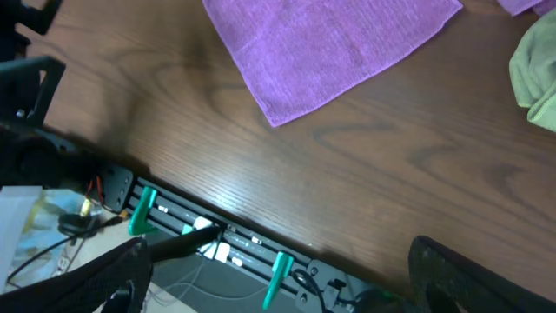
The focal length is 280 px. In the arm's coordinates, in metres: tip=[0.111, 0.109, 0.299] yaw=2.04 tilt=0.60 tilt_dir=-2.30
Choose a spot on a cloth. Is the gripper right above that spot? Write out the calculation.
Cloth: pixel (533, 59)
Where the gripper would land: (329, 206)
Error right in the picture ≈ 0.242 m
Error up in the picture ≈ 0.178 m
Picture right, in the arm's axes = (cos(yaw), sin(yaw)) = (cos(2.04), sin(2.04)) = (-0.452, 0.892)
Picture up, in the arm's axes = (-sin(yaw), cos(yaw)) = (-0.892, -0.452)
Move = error right · picture right + error up · picture up = 0.242 · (-0.452, 0.892) + 0.178 · (-0.892, -0.452) = (-0.268, 0.135) m
New position = tip + move = (0.111, 0.109) + (-0.268, 0.135) = (-0.157, 0.244) m
Distance to move = √((-0.268)² + 0.135²) = 0.300 m
Lined up (within 0.02 m)? 0.300 ≥ 0.02, so no
